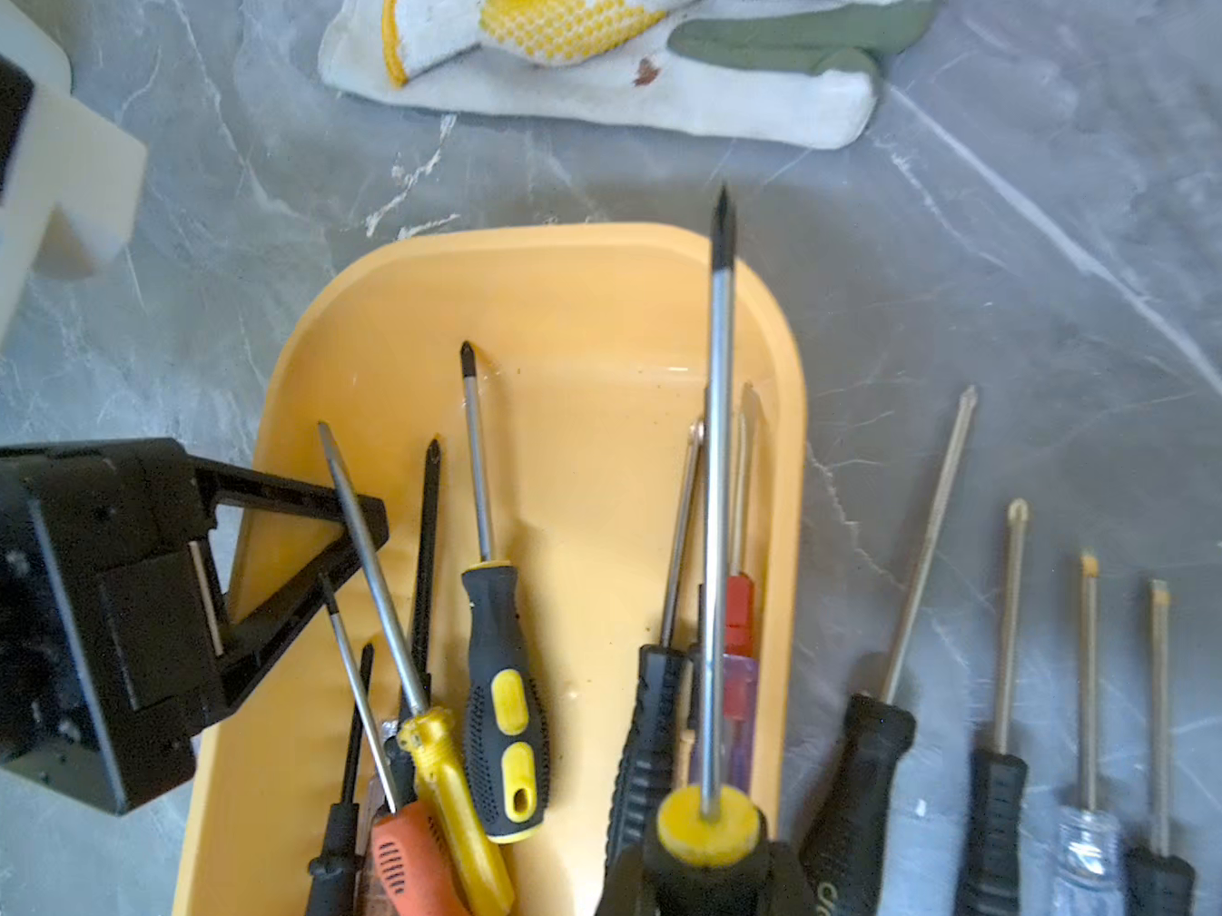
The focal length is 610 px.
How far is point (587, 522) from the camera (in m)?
0.22
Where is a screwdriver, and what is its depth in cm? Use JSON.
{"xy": [845, 842], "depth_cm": 17.3}
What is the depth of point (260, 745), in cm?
18.5
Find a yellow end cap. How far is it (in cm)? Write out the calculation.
Pixel: (700, 842)
Endpoints: (656, 825), (760, 828)
Size in pixels = √((760 - 656)² + (828 - 825)²) = 104 px
Physical size ≈ 1.4 cm
Depth = focal length · physical size / size in pixels = 610 · 1.4 / 104 = 8.2 cm
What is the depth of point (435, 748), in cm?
19.6
